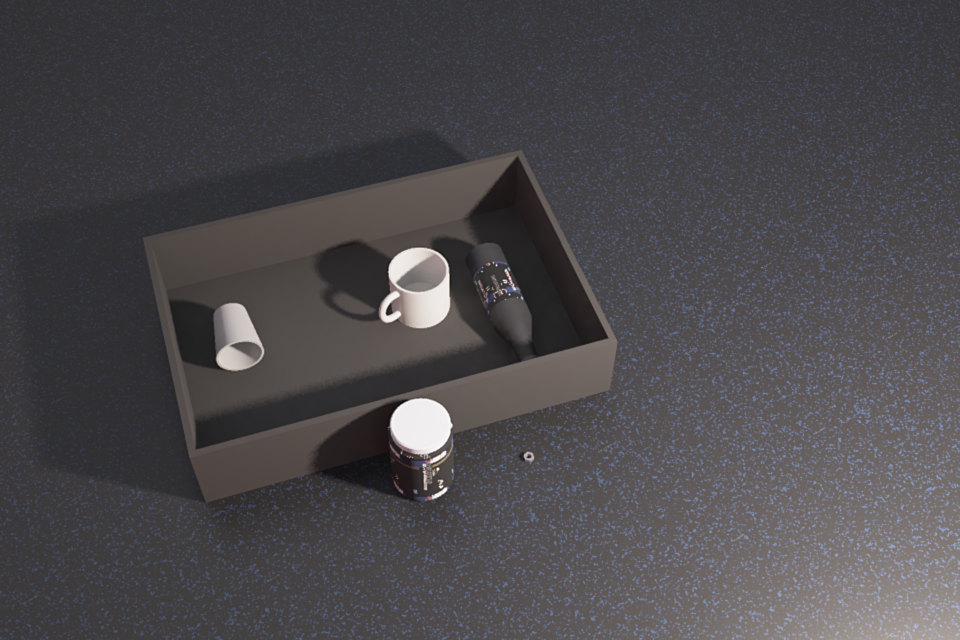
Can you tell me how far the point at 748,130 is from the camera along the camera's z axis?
2.078 metres

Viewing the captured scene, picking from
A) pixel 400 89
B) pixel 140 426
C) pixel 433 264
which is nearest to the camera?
pixel 140 426

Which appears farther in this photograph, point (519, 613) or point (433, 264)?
point (433, 264)

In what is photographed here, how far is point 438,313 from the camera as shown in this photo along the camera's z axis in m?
1.792

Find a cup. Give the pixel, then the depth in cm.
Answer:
(235, 338), 170.3 cm

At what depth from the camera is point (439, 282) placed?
1.834 m

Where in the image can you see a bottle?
(502, 298)

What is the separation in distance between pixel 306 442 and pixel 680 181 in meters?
0.815

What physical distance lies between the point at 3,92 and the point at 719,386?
1.372 m

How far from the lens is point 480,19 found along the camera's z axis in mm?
2260

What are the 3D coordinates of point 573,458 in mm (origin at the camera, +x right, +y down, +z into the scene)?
(133, 196, 1667)

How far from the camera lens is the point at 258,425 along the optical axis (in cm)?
169.3

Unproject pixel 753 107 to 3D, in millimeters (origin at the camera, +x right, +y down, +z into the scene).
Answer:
(492, -382, 2114)

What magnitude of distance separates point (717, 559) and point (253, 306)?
79.3 centimetres

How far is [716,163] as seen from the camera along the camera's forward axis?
2.028 metres

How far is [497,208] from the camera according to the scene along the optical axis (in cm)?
195.0

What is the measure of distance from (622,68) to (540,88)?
0.164m

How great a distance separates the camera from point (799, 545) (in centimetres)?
158.7
